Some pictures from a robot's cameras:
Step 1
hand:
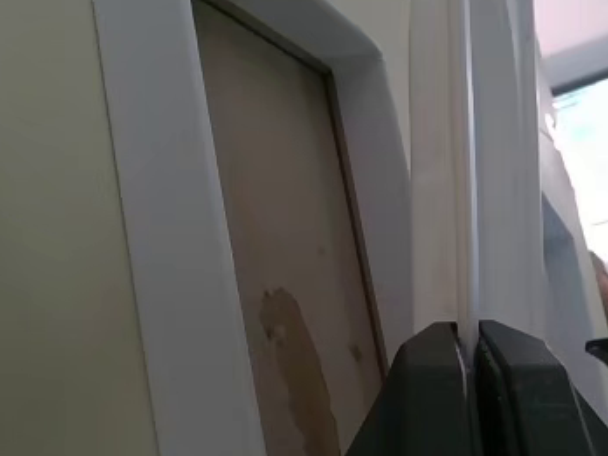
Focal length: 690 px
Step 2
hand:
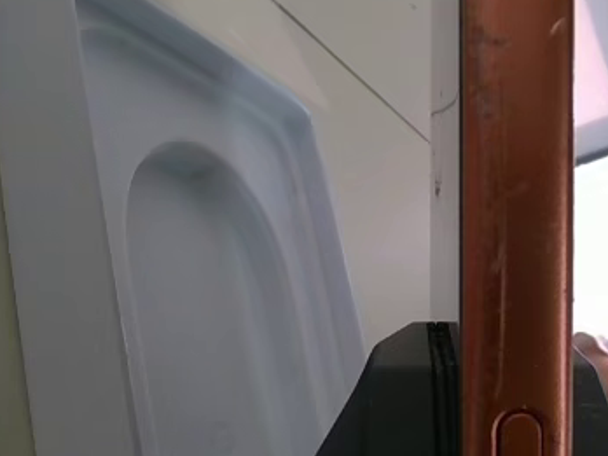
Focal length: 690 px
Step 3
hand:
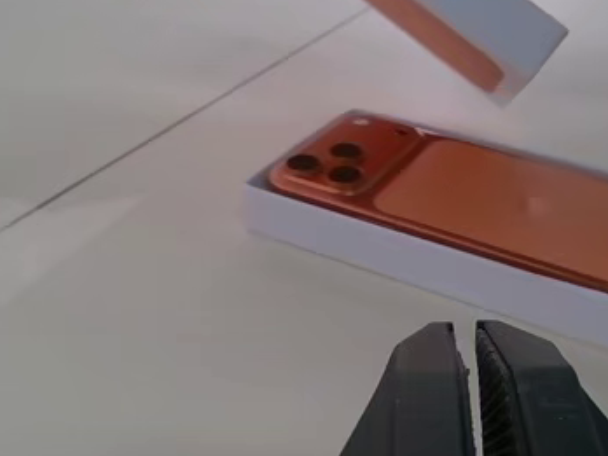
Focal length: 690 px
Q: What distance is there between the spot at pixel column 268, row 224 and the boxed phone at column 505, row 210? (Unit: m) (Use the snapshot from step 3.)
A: Estimated: 0.099 m.
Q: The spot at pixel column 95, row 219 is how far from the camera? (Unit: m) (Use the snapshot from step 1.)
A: 0.137 m or so.
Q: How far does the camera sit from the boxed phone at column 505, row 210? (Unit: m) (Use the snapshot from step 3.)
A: Roughly 0.257 m from the viewpoint.
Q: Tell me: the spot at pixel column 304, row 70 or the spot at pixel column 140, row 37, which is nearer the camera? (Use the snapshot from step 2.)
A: It's the spot at pixel column 140, row 37.
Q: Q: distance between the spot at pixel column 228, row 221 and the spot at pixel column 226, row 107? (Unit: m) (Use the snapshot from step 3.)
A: The distance is about 0.118 m.
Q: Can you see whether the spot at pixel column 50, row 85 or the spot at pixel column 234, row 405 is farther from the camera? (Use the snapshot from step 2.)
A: The spot at pixel column 234, row 405 is further.
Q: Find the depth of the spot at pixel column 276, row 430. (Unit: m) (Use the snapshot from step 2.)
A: I'd estimate 0.196 m.
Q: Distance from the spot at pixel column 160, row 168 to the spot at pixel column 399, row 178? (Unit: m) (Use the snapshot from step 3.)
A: About 0.132 m apart.
